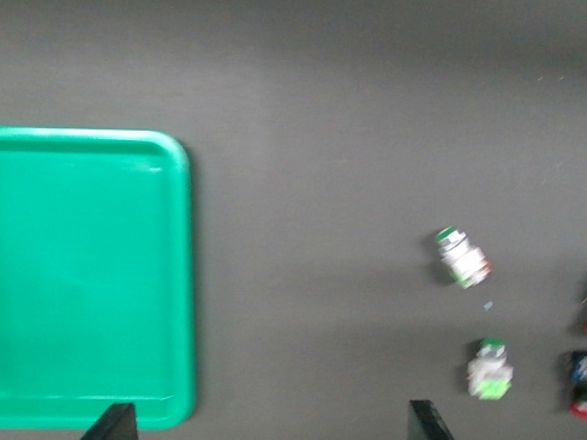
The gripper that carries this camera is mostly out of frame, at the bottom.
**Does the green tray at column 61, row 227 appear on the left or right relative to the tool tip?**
Left

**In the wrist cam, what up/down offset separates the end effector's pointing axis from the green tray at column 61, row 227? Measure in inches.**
Up 2.5 inches

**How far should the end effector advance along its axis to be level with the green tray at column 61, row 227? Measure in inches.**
14.0 inches

